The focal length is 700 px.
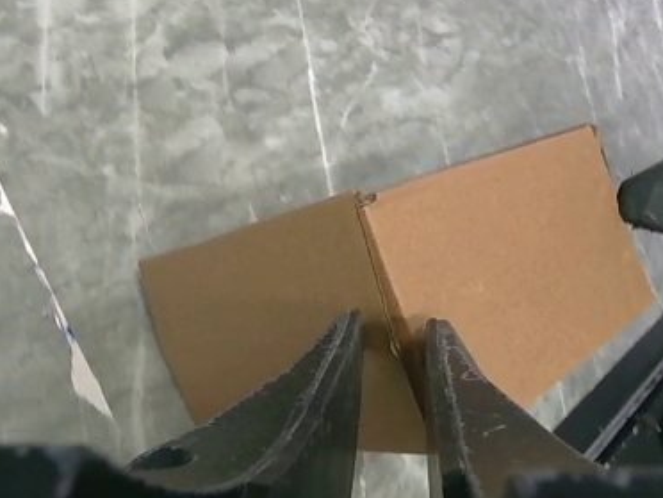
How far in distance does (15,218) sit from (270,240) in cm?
8.7

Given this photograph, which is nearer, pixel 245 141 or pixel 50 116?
pixel 50 116

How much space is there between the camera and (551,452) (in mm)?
77

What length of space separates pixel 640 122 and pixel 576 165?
1.077 ft

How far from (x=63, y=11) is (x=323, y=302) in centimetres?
14.9

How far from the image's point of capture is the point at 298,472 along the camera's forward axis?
0.075m

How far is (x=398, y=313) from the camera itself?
0.148 metres

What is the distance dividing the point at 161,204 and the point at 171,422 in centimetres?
7.2

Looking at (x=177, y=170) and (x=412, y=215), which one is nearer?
(x=412, y=215)

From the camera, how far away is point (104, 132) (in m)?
0.238

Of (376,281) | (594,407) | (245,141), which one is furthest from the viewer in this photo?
(594,407)

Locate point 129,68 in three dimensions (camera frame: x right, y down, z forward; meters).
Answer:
(-0.069, -0.062, 0.251)

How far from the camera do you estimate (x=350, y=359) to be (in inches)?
4.80

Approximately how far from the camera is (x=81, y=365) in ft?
0.694

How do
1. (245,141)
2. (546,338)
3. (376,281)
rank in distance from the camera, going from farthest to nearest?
(245,141) → (546,338) → (376,281)

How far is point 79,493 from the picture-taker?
0.036 meters

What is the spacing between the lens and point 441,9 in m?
0.375

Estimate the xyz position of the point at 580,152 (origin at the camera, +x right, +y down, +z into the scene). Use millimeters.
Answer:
(75, -29, 204)

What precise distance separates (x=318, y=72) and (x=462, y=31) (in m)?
0.118

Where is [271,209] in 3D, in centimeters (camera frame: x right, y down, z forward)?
(-2.2, -1.5, 26.8)

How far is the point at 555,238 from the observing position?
0.187 meters

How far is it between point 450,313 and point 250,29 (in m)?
0.179

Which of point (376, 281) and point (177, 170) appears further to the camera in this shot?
point (177, 170)
